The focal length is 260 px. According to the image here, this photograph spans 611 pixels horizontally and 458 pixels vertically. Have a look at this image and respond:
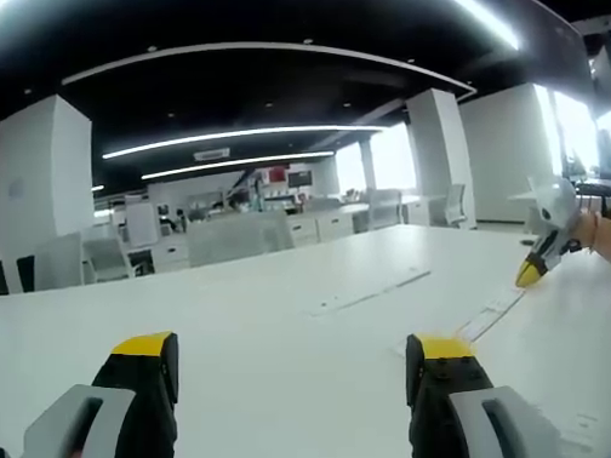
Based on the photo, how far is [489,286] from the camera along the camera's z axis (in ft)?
1.283

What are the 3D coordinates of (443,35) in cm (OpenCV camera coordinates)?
(169.0, -228.5, 208.0)

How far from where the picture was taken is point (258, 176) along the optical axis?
4.661 metres

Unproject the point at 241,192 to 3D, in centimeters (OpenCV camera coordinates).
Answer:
(-120.0, -70.4, 474.7)

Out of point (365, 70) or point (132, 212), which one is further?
point (365, 70)

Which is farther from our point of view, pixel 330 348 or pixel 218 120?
pixel 218 120

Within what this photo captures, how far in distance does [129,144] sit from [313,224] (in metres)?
3.767

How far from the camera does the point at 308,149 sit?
524.3cm

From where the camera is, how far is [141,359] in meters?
0.073

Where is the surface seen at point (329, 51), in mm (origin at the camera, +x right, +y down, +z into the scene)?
(293, -1960, 2353)

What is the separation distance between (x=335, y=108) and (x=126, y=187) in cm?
447.6

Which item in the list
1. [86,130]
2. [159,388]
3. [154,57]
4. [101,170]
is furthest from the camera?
[101,170]

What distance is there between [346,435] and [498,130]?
4.989 m

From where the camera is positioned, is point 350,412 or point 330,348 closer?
point 350,412

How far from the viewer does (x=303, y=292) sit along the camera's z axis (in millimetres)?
553

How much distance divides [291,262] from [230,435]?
67.2 centimetres

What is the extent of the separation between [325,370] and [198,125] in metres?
4.442

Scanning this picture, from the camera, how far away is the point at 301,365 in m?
0.290

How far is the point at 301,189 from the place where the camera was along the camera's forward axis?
483.1 cm

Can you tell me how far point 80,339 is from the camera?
0.329 meters

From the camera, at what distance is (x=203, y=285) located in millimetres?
695

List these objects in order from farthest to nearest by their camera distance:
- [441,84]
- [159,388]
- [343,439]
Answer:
1. [441,84]
2. [343,439]
3. [159,388]

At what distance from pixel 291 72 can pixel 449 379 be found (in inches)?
138.48
